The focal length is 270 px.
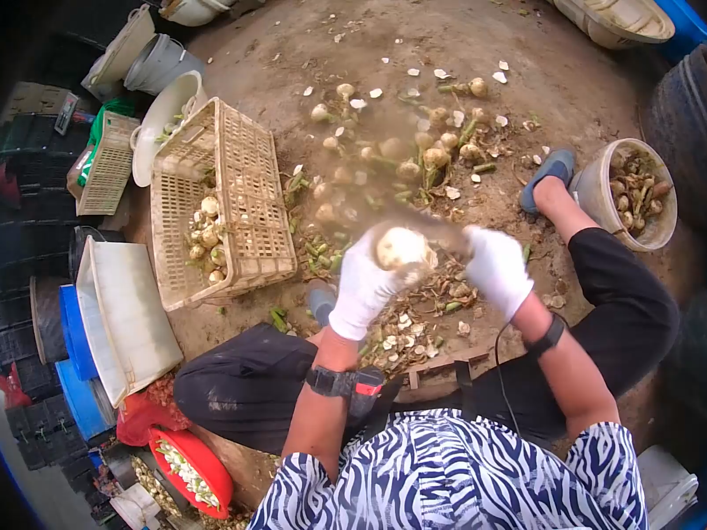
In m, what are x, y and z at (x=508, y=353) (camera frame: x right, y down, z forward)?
(0.403, 0.231, 0.606)

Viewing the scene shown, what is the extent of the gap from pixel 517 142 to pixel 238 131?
764mm

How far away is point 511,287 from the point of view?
0.303 metres

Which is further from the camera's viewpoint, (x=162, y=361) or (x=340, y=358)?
(x=162, y=361)

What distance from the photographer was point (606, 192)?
0.341m

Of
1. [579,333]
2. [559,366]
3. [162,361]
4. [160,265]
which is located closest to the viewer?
[559,366]

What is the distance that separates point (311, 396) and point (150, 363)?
3.242ft

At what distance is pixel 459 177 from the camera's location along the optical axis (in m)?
0.643

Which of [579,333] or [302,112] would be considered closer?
[579,333]

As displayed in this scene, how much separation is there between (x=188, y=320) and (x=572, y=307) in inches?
53.32

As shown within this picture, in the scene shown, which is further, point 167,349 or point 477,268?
point 167,349

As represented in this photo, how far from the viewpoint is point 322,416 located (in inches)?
12.24

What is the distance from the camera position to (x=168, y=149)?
2.235 ft

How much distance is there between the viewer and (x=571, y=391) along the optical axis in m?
0.238

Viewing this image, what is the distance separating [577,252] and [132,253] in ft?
5.198

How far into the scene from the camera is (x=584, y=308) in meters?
0.543

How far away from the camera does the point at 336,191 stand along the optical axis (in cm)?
75.0

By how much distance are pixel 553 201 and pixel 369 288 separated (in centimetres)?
48.8

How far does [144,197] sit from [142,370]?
2.783ft

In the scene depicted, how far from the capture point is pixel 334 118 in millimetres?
736

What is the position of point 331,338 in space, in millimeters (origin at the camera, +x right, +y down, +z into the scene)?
(-28, 91, 329)

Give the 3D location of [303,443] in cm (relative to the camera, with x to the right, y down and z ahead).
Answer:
(-7.3, 23.5, 30.4)

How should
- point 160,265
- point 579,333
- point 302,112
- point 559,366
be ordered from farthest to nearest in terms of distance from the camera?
point 302,112, point 160,265, point 579,333, point 559,366
